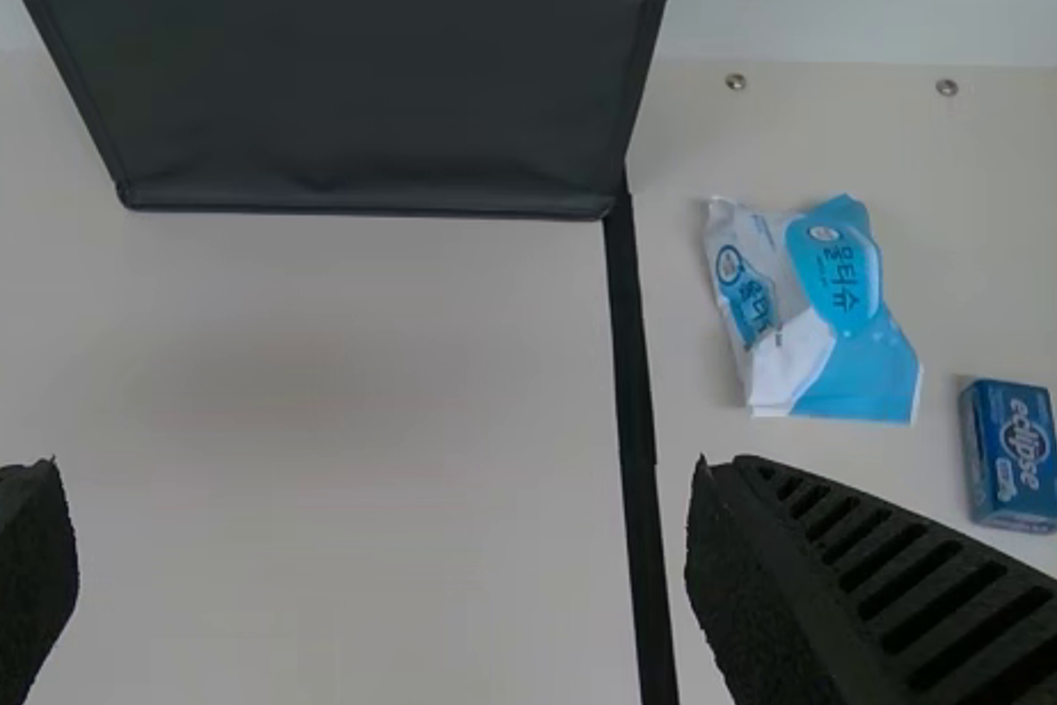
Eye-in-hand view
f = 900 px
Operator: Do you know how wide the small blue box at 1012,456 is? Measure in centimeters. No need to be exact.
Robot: 4 centimeters.
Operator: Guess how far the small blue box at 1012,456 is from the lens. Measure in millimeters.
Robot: 455 millimeters.
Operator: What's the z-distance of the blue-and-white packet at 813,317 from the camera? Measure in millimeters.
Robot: 441 millimeters.
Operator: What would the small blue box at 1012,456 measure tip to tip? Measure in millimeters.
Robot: 81 millimeters.
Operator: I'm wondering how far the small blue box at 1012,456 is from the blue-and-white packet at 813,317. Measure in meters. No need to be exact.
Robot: 0.13 meters.
